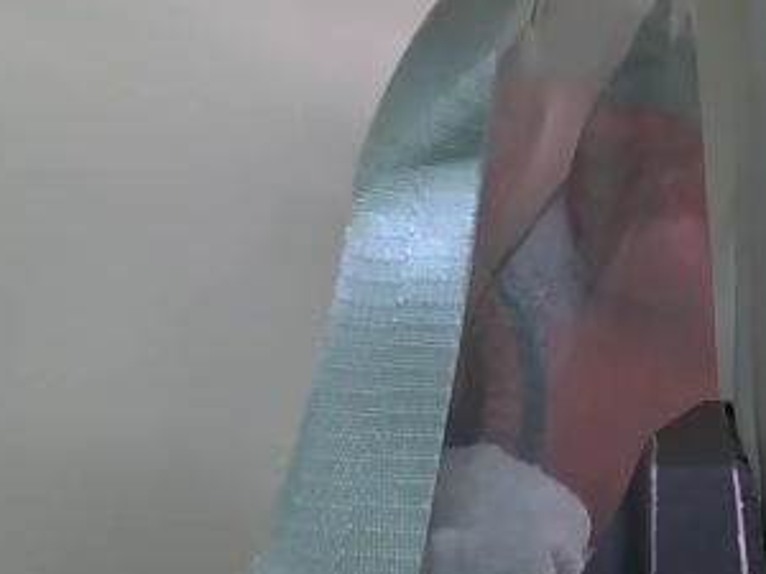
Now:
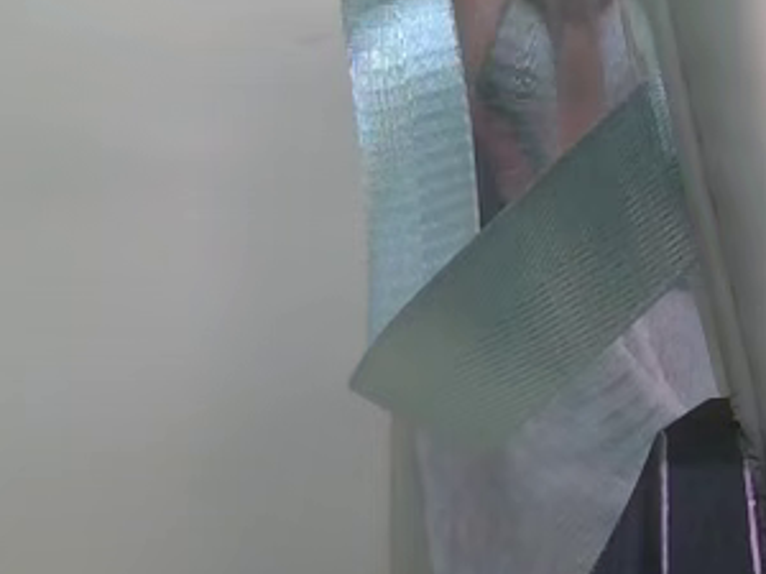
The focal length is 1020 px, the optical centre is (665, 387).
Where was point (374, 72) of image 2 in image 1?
[372, 237]
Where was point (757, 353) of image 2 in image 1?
moved
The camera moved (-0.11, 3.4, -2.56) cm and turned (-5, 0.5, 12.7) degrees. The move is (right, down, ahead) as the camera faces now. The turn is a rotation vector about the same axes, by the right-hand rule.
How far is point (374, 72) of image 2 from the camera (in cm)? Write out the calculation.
In image 1: (372, 237)
Lens distortion: small
With the camera's turn undone = (372, 237) rotated by (5, -0.5, -12.7) degrees = (322, 216)
Parallax in y = 216 − 72 = 144 px
Pixels from centre = 216 − 387 = -171 px
Depth = (focal length × move down − pixels from centre × move ahead) / parallax = (1020 × 3.4 − (-171) × (-2.56)) / 144 = (3468 − 437.76) / 144 = 3030.24 / 144 = 21.0 cm
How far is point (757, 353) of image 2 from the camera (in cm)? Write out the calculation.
In image 1: it moved, so can't triangulate
Depth ≈ 8.4 cm
